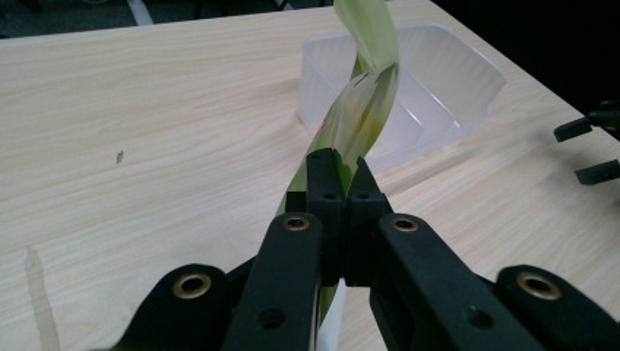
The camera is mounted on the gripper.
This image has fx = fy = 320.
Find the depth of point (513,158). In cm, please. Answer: Approximately 43.8 centimetres
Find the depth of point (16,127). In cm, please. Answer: Approximately 30.3 centimetres
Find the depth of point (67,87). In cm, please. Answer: Approximately 34.6 centimetres
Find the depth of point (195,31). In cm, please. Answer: Approximately 45.7 centimetres
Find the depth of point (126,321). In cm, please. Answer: Approximately 23.1 centimetres
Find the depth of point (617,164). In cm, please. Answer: Approximately 36.2 centimetres
